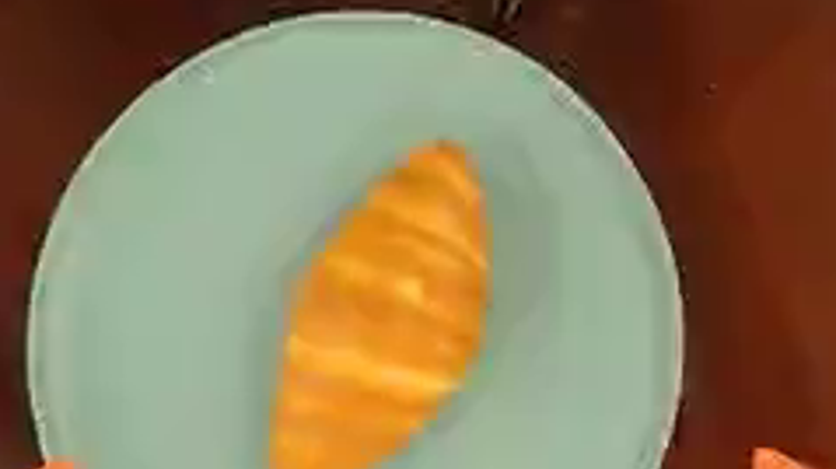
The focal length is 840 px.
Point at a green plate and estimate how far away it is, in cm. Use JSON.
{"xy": [190, 218], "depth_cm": 34.4}
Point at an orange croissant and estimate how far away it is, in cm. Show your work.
Pixel: (386, 316)
Endpoints: (293, 310), (476, 339)
Size in the image = √((476 - 293)² + (339 - 310)²) = 185 px
True size ≈ 6.6 cm
Depth = focal length · true size / size in the image = 840 · 6.6 / 185 = 30.0 cm
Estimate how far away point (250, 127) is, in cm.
34.0
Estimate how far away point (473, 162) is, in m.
0.325
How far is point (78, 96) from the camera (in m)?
0.367
